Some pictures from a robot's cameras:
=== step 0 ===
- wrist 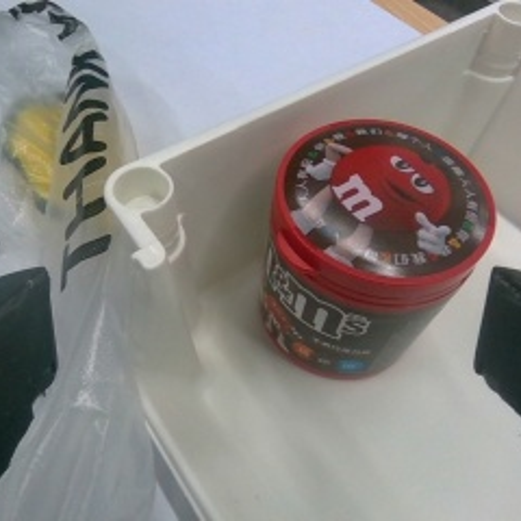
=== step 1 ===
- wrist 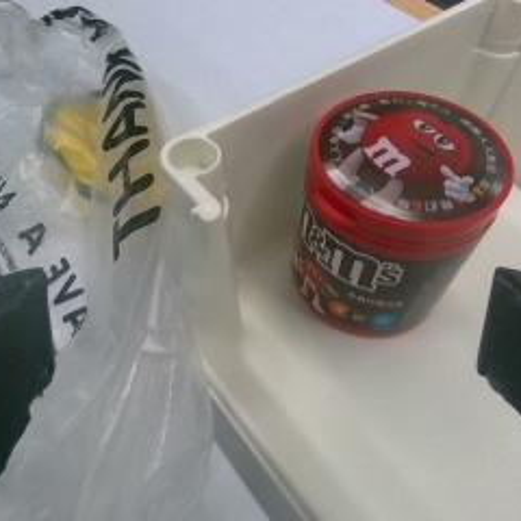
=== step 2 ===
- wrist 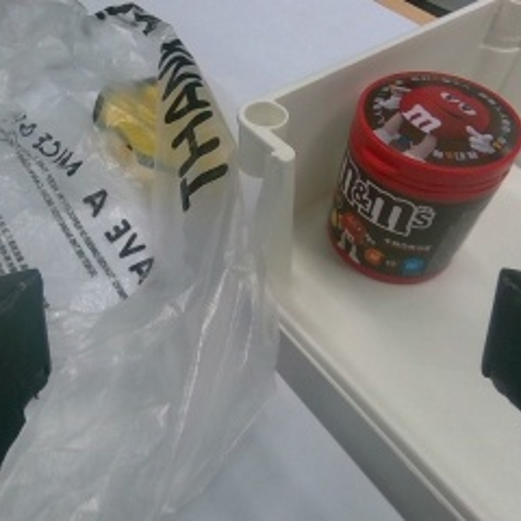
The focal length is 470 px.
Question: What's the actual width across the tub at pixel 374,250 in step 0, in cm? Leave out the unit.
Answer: 5.5

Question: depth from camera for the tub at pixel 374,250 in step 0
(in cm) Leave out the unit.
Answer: 12.6

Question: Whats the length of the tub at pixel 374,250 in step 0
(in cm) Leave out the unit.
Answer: 9.0

